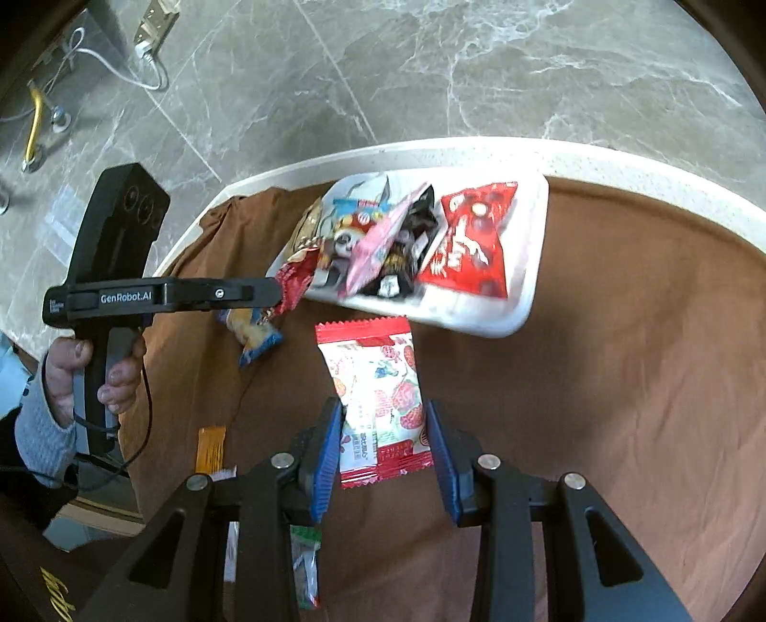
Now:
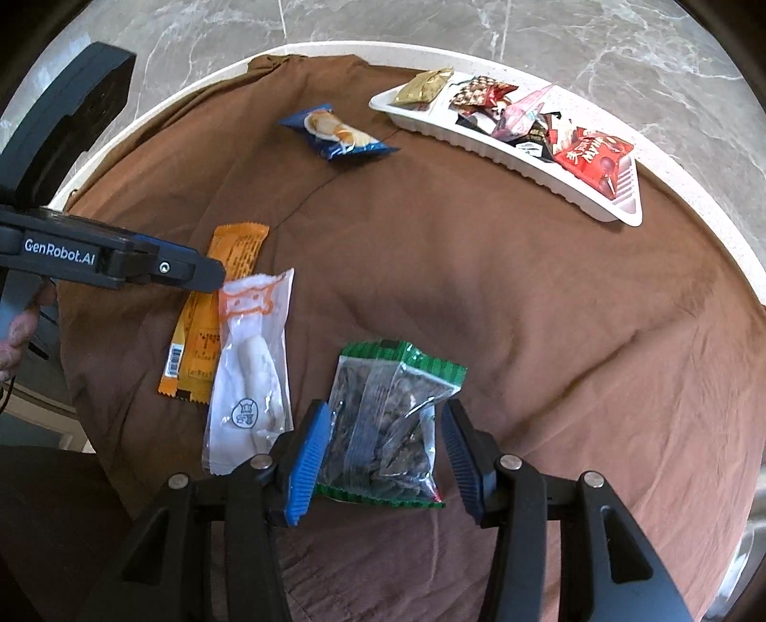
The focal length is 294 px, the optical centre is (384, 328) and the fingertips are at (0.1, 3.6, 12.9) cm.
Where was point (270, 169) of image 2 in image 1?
[219, 368]
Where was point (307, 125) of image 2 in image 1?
[228, 324]
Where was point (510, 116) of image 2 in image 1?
[353, 266]
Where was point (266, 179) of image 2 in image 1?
[218, 380]
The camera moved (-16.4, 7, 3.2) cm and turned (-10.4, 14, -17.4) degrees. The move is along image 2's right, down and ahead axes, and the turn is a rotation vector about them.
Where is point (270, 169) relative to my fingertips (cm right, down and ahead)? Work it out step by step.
Match in image 1: (219, 368)
Lens distortion: too large to triangulate
Depth by eye ≈ 22.3 cm
Right of the camera ≈ -10.3 cm
Down from the camera ≈ -14.4 cm
From the fingertips = (right, down, depth) − fingertips = (-10.3, -14.4, 22.3) − (0.1, 3.6, 12.9) = (-10.4, -18.0, 9.4) cm
Between the fingers? no
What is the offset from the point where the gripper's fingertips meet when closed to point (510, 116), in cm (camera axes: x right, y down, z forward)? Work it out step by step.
Match in image 1: (353, 266)
Lens distortion: too large to triangulate
Depth by eye ≈ 18.5 cm
Right of the camera ≈ 10.7 cm
Down from the camera ≈ -18.1 cm
From the fingertips = (right, down, depth) − fingertips = (10.7, -18.1, 18.5) − (0.1, 3.6, 12.9) = (10.6, -21.7, 5.6) cm
Between the fingers? no
